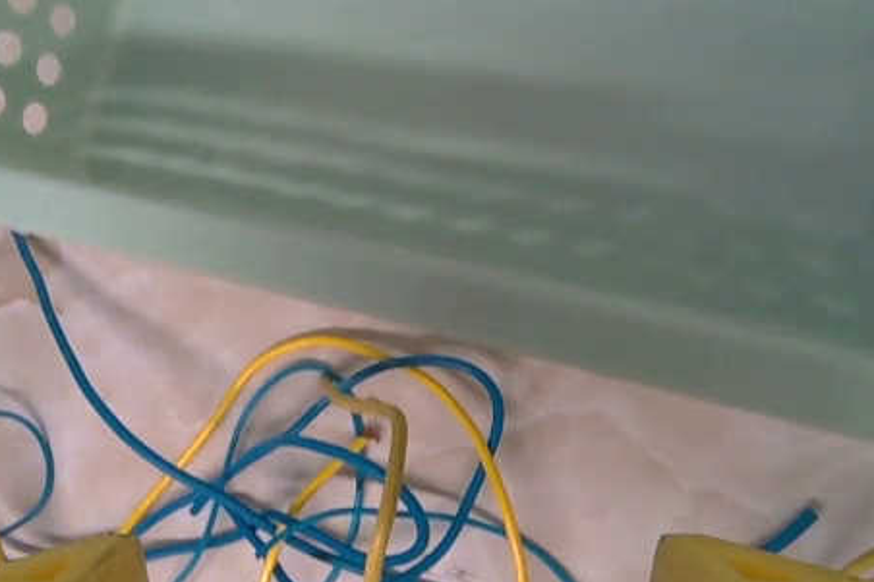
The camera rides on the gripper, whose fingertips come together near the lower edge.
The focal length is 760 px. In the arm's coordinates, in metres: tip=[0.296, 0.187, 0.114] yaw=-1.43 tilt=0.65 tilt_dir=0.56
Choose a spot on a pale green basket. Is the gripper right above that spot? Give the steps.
Pale green basket: at (637, 97)
Spot straight below the gripper: (519, 479)
Error right in the picture ≈ 0.032 m
Error up in the picture ≈ 0.095 m
Picture right, in the arm's axes = (cos(yaw), sin(yaw)) = (cos(-1.43), sin(-1.43)) = (0.140, -0.990)
Picture up, in the arm's axes = (-sin(yaw), cos(yaw)) = (0.990, 0.140)
Move = error right × picture right + error up × picture up = 0.032 × (0.140, -0.990) + 0.095 × (0.990, 0.140) = (0.099, -0.018) m
New position = tip + move = (0.296, 0.187) + (0.099, -0.018) = (0.395, 0.169) m
Length of the move = √(0.099² + (-0.018)²) = 0.101 m
Lined up (within 0.02 m)? 0.101 ≥ 0.02, so no
